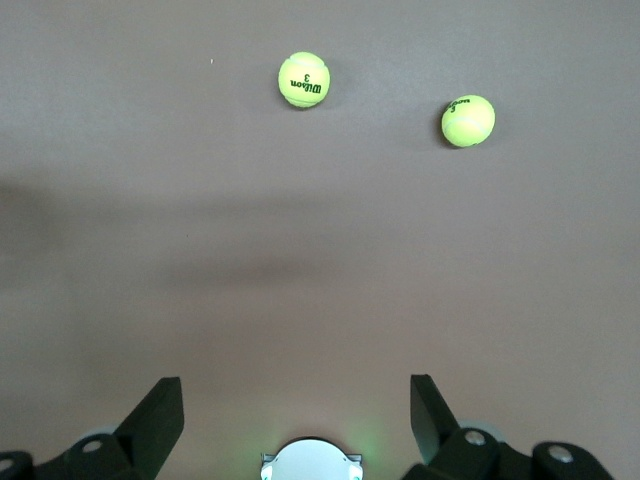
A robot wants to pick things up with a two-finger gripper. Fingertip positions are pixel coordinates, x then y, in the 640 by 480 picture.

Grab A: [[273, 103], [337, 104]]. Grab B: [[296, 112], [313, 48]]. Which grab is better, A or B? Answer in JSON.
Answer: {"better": "B", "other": "slips"}

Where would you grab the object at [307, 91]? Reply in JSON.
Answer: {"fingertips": [[276, 97], [333, 63]]}

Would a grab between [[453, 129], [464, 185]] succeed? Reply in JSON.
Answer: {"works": false, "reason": "finger_hits_object"}

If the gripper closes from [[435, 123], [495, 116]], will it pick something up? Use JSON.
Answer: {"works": true}

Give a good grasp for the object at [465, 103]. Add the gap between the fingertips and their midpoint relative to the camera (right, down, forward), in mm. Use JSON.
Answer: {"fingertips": [[464, 87], [466, 152]], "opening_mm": 86, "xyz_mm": [197, -165, 529]}

